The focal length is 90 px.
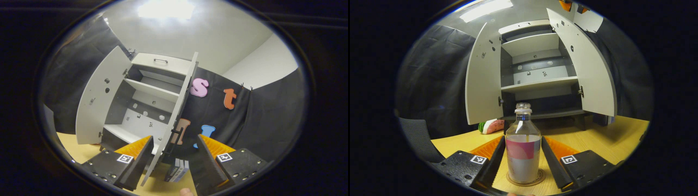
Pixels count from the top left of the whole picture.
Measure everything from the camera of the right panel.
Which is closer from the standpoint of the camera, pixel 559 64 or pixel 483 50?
pixel 483 50

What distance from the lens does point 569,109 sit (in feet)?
1.577

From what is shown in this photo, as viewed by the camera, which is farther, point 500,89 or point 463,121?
point 463,121

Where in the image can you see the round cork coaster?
[540,176]

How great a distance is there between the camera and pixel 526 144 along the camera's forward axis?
4.27 inches

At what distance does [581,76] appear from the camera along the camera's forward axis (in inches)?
12.77

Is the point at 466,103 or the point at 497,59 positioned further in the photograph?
the point at 497,59

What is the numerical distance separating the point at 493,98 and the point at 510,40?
694 millimetres

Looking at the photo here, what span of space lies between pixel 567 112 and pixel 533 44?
64.7cm

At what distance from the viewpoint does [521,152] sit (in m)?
0.105

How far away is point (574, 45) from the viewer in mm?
276

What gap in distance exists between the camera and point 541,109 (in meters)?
0.658

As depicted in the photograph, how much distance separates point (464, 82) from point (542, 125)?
2.706 feet

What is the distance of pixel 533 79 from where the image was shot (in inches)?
27.50

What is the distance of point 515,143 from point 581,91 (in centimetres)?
39.3

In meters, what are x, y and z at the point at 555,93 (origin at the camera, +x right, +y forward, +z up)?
(0.247, 0.627, 0.049)

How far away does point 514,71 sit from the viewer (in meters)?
0.755

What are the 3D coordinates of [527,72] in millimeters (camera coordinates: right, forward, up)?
(32, 717, 260)
